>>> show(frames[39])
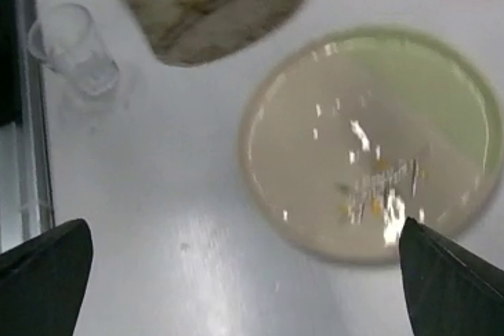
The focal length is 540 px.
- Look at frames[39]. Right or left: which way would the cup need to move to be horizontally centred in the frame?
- right
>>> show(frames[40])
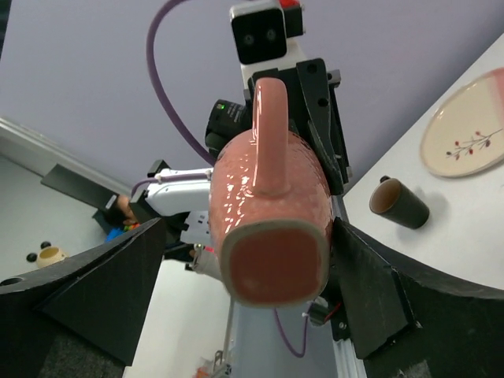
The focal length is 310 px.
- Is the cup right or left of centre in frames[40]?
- right
